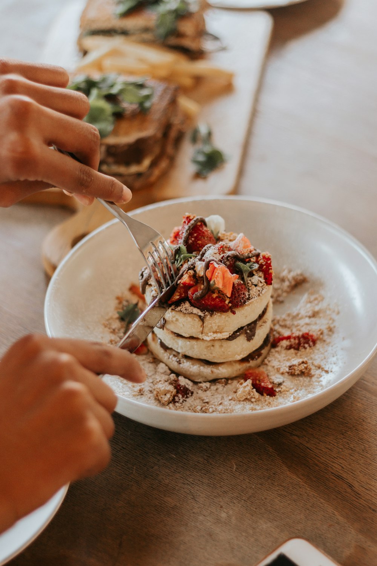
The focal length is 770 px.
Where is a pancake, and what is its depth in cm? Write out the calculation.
Pixel: (213, 320)
Edge pixels: (164, 322), (266, 305)
Span in the image = √((266 − 164)² + (322 − 305)²) = 103 px
True span ≈ 7.3 cm
Distance from the camera = focal length × true span / span in the image = 770 × 7.3 / 103 = 54.6 cm
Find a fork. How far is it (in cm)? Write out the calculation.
Pixel: (144, 242)
Edge pixels: (54, 145), (175, 282)
Span in the image = √((175 − 54)² + (282 − 145)²) = 183 px
True span ≈ 13.1 cm
Distance from the camera = focal length × true span / span in the image = 770 × 13.1 / 183 = 55.1 cm
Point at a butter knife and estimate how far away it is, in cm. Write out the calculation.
Pixel: (146, 321)
Edge pixels: (124, 349), (175, 283)
Span in the image = √((175 − 124)² + (349 − 283)²) = 83 px
True span ≈ 5.8 cm
Distance from the camera = focal length × true span / span in the image = 770 × 5.8 / 83 = 53.8 cm
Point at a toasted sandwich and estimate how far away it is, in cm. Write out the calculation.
Pixel: (134, 125)
Edge pixels: (109, 74), (159, 176)
Span in the image = √((159 − 109)² + (176 − 74)²) = 114 px
True span ≈ 11.3 cm
Distance from the camera = focal length × true span / span in the image = 770 × 11.3 / 114 = 76.3 cm
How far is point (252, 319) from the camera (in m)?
0.551
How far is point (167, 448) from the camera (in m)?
0.523
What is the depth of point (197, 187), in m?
0.757
